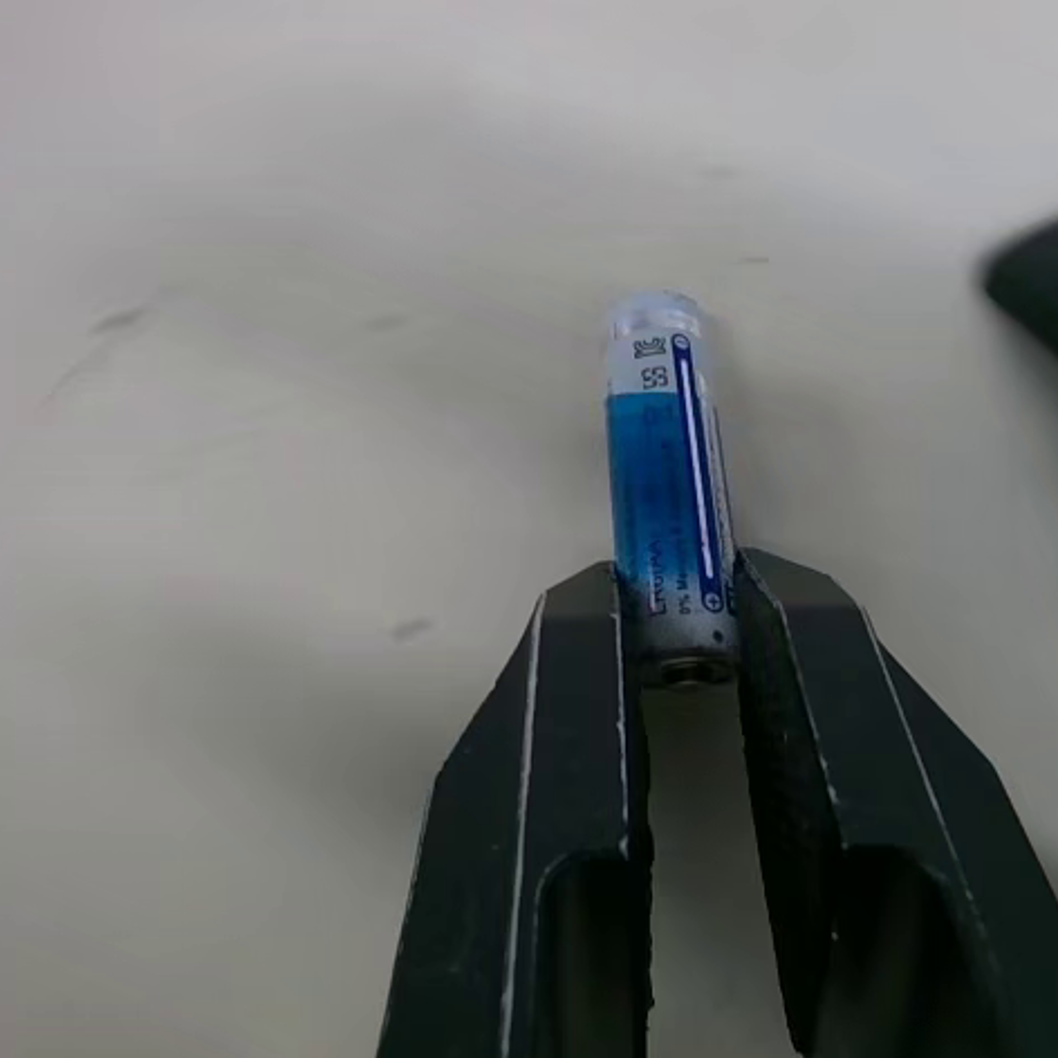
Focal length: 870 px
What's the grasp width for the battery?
1.3 centimeters
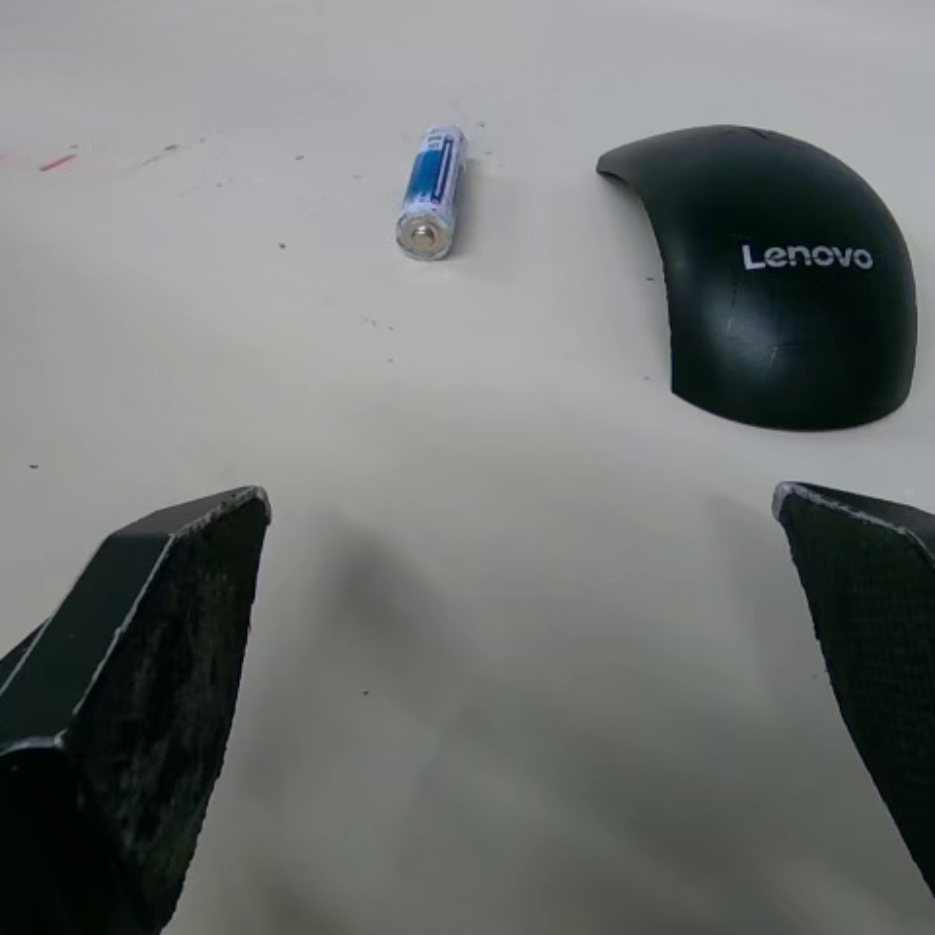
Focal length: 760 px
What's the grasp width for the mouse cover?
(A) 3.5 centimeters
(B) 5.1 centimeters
B
